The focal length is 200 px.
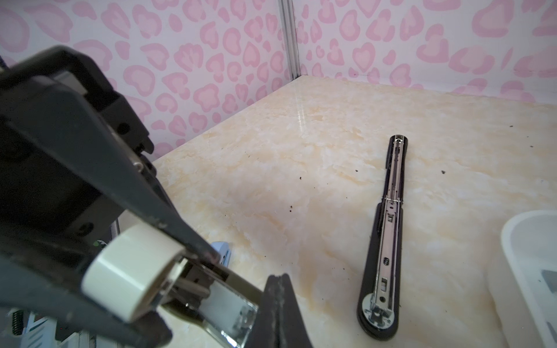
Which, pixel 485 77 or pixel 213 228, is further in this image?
pixel 485 77

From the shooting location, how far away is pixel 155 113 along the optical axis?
582mm

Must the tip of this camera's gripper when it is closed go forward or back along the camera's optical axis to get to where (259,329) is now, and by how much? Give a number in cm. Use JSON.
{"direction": "back", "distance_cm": 3.1}

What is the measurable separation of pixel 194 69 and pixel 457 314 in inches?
28.83

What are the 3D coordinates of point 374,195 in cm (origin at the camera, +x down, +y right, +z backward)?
(3.2, 15.1, -30.0)

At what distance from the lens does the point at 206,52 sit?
1.987 feet

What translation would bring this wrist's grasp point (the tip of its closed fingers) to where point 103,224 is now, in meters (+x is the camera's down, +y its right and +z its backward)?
(-0.024, -0.096, -0.015)

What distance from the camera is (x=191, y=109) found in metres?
0.639

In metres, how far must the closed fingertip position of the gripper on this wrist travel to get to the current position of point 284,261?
0.175

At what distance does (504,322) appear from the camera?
16.4 centimetres

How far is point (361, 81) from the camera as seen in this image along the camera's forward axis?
63.7 centimetres

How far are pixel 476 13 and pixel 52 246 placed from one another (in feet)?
2.175

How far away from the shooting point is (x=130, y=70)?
51.0cm

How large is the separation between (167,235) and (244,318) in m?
0.052

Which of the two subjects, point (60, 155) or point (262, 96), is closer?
point (60, 155)

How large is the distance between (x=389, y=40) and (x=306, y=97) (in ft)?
0.825

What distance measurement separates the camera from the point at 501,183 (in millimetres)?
267

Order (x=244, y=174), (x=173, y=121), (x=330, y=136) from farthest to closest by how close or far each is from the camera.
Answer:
1. (x=173, y=121)
2. (x=330, y=136)
3. (x=244, y=174)

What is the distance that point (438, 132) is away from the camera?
0.368 metres

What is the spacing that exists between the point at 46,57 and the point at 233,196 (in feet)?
0.985

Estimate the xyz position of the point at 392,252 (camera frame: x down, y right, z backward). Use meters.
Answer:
(0.079, 0.124, -0.210)

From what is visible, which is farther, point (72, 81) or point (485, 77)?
point (485, 77)

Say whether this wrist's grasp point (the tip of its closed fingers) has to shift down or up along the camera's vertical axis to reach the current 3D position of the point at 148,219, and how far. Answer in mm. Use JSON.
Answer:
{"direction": "up", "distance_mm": 36}

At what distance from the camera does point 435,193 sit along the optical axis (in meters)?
0.279

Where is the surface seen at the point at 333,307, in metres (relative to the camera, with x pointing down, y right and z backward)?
(0.135, 0.062, -0.211)

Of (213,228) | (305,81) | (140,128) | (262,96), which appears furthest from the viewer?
(262,96)

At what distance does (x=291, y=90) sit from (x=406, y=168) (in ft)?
1.556
